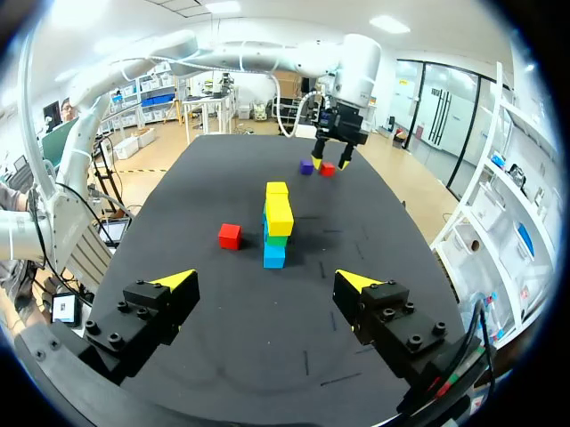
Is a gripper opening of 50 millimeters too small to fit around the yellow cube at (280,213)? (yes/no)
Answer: No.
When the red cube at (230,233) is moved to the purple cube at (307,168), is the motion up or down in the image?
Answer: Up.
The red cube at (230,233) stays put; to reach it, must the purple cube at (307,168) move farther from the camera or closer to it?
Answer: Closer.
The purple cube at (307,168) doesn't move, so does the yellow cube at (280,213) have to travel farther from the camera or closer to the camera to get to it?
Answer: Farther.
